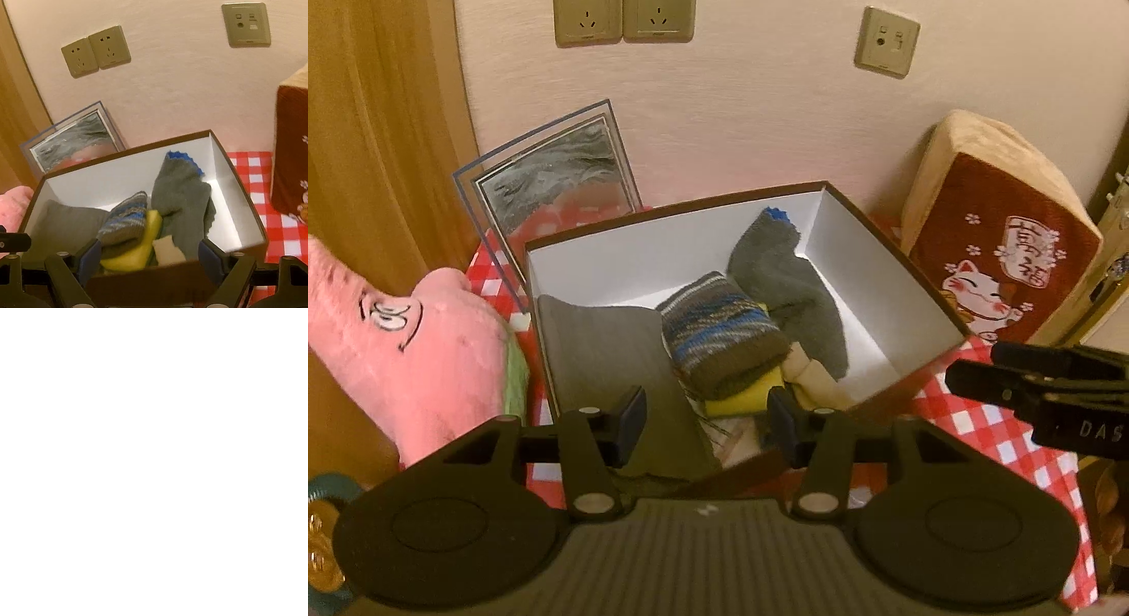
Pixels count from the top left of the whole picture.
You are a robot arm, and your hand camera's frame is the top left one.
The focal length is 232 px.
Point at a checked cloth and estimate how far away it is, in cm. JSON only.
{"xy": [304, 252], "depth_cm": 28.8}
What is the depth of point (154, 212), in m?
0.386
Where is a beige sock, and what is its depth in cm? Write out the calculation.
Location: (168, 248)
Edges: (155, 254), (178, 248)
Size in the image = √((178 − 155)² + (254 − 248)²) = 24 px
Real size ≈ 3.6 cm
Depth = focal length × real size ÷ size in the image = 232 × 3.6 ÷ 24 = 34.8 cm
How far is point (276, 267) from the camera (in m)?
0.082
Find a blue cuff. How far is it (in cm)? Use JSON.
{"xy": [181, 156], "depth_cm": 41.7}
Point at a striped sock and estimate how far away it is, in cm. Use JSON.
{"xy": [126, 221], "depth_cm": 35.1}
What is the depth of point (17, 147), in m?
0.528
